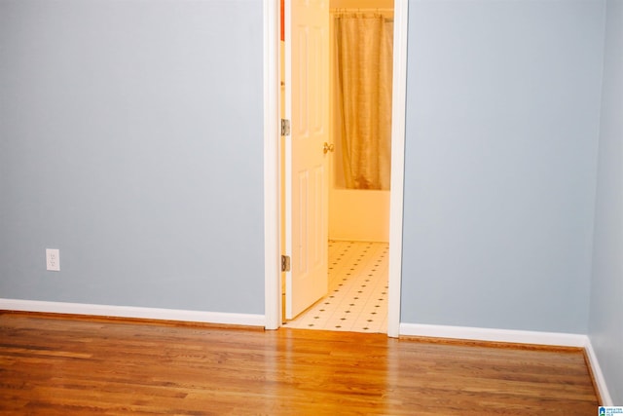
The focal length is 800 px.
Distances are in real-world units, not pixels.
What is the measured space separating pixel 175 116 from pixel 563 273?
2.14m

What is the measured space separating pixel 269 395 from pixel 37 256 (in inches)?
72.2

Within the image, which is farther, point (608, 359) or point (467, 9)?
point (467, 9)

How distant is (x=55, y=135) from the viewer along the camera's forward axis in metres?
4.37

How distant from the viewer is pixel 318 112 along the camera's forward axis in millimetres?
4613

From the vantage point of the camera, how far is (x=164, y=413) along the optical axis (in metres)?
3.19

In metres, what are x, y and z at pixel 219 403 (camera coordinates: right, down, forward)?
(-0.38, 0.81, 3.29)

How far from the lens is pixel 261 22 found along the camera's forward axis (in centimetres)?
404

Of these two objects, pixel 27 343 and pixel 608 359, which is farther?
pixel 27 343

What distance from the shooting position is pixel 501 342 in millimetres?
4012

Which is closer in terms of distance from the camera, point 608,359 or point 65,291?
point 608,359

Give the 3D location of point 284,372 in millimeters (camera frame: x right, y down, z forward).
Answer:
(-122, 752, 3639)

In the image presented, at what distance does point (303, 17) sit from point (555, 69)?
53.4 inches

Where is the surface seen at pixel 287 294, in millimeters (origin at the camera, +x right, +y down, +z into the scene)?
(-130, 473, 4348)

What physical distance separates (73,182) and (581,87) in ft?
8.85

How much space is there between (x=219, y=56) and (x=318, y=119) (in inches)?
30.2

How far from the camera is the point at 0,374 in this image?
3.62m

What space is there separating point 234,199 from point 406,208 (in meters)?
0.91

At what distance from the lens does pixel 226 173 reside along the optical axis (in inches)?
165

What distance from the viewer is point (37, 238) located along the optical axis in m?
4.48

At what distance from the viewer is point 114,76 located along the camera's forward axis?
4.25 m
